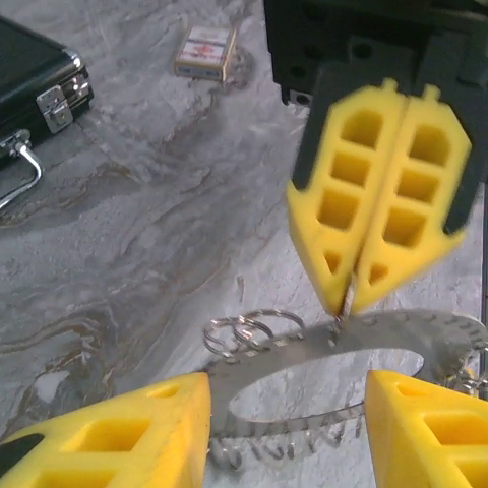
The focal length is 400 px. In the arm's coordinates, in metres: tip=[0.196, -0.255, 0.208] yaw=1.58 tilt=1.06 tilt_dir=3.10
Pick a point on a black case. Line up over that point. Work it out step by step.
Black case: pixel (16, 80)
Going straight down, the gripper lands at: (261, 475)
Gap right in the picture ≈ -0.222 m
Gap up in the picture ≈ 0.285 m
Picture right, in the arm's axes = (cos(yaw), sin(yaw)) = (cos(1.58), sin(1.58)) = (-0.009, 1.000)
Picture up, in the arm's axes = (-sin(yaw), cos(yaw)) = (-1.000, -0.009)
Move = gap right × picture right + gap up × picture up = -0.222 × (-0.009, 1.000) + 0.285 × (-1.000, -0.009) = (-0.283, -0.225) m
New position = tip + move = (0.196, -0.255) + (-0.283, -0.225) = (-0.087, -0.480) m
Length of the move = √((-0.283)² + (-0.225)²) = 0.362 m
Lined up to begin with (within 0.02 m)? 0.362 ≥ 0.02, so no
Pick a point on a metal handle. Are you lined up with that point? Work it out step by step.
Metal handle: pixel (14, 146)
Going straight down, the gripper lands at: (261, 475)
Gap right in the picture ≈ -0.225 m
Gap up in the picture ≈ 0.243 m
Picture right, in the arm's axes = (cos(yaw), sin(yaw)) = (cos(1.58), sin(1.58)) = (-0.009, 1.000)
Picture up, in the arm's axes = (-sin(yaw), cos(yaw)) = (-1.000, -0.009)
Move = gap right × picture right + gap up × picture up = -0.225 × (-0.009, 1.000) + 0.243 × (-1.000, -0.009) = (-0.241, -0.227) m
New position = tip + move = (0.196, -0.255) + (-0.241, -0.227) = (-0.045, -0.482) m
Length of the move = √((-0.241)² + (-0.227)²) = 0.331 m
Lined up (within 0.02 m)? 0.331 ≥ 0.02, so no
